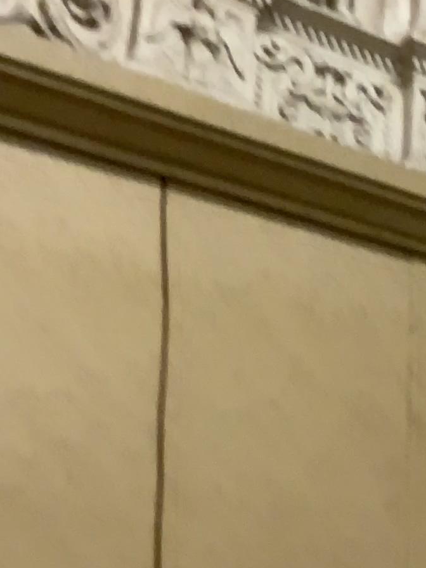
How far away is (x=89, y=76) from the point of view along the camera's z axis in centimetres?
154

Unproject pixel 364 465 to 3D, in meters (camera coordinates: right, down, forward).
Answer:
(0.26, 0.31, 1.70)

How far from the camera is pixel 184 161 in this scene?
1644 millimetres

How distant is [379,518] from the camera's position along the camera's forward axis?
1.68 m

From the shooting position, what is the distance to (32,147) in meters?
1.55

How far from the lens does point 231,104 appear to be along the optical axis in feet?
5.55

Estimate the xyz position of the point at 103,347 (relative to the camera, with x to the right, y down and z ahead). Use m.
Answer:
(-0.16, 0.09, 1.53)

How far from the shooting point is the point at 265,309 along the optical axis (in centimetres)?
168

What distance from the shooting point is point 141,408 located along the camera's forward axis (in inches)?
60.3

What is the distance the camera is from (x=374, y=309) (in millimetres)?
1787

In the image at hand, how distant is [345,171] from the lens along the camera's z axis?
5.65ft

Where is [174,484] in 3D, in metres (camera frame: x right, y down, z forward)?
(-0.06, 0.30, 1.52)
